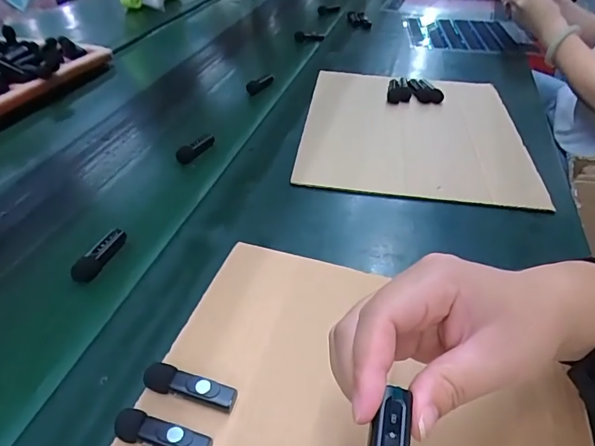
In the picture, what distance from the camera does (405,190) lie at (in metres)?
0.747

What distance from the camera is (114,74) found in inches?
32.88

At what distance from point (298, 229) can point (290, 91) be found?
343 mm

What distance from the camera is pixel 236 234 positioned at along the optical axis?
44.2cm

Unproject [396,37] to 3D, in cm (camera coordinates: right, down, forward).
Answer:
(21.9, -41.3, 97.1)

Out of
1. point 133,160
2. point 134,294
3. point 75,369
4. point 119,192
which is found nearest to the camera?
point 75,369

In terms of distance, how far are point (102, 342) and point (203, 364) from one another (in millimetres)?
86

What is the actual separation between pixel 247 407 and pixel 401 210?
0.273 m

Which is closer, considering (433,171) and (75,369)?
(75,369)

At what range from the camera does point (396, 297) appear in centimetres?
18.9

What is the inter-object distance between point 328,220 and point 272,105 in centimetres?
29.0

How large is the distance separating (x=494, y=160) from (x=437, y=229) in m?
0.359

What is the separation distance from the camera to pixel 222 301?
1.203 feet

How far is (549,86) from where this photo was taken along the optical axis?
0.942 metres

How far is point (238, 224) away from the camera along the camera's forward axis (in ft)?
1.500

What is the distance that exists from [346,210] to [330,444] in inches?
10.06

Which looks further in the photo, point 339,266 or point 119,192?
point 119,192

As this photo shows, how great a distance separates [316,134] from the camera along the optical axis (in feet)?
2.134

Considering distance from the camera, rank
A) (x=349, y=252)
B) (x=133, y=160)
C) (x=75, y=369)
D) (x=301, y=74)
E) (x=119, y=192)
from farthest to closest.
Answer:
(x=301, y=74) → (x=133, y=160) → (x=119, y=192) → (x=349, y=252) → (x=75, y=369)

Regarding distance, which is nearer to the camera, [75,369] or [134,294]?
[75,369]

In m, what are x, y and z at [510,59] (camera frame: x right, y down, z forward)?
(0.427, -0.327, 0.873)

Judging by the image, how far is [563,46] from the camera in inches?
29.56

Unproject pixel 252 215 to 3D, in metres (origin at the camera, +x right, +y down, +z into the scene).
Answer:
(-0.048, -0.008, 0.471)
